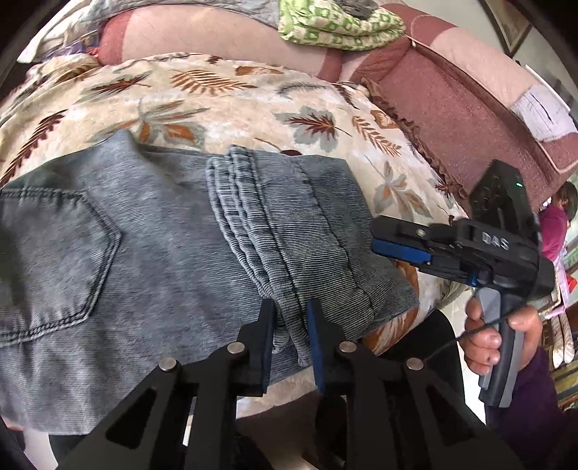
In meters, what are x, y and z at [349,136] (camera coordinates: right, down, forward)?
(0.112, -0.204, 0.358)

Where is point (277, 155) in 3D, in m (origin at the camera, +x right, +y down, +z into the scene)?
(-0.010, -0.085, 0.191)

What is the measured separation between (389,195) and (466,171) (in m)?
0.427

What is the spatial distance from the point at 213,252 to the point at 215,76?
0.394 metres

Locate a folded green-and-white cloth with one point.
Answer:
[335, 21]

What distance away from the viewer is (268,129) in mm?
275

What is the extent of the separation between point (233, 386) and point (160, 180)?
0.145 meters

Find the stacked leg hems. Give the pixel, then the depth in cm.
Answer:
(249, 224), 14.7 cm

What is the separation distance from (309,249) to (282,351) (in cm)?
7.0

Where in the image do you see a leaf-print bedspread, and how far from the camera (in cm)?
[252, 105], 29.7 cm

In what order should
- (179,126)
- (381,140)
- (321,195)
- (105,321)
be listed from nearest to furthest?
(105,321) < (321,195) < (179,126) < (381,140)

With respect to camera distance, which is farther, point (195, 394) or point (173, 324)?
point (173, 324)

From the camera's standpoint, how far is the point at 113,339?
0.293ft

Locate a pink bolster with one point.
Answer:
(216, 36)

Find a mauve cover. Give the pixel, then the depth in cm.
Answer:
[451, 108], 44.3 cm

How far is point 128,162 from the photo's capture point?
0.130m

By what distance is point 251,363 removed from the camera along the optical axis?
72 millimetres

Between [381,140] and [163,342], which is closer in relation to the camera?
[163,342]

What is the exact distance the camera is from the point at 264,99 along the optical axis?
320 millimetres

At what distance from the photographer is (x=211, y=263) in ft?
0.469

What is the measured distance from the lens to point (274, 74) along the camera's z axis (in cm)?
39.9

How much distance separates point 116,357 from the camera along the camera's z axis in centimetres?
8.6
